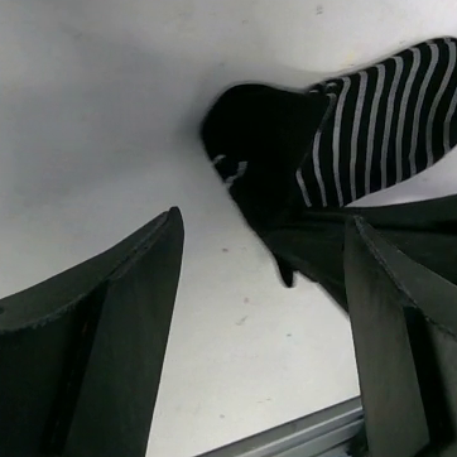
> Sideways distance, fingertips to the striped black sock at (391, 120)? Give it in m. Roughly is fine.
0.06 to the right
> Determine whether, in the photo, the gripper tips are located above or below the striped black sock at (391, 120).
below
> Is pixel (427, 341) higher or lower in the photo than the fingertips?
lower
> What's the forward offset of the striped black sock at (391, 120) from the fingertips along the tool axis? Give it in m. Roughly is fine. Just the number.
0.10
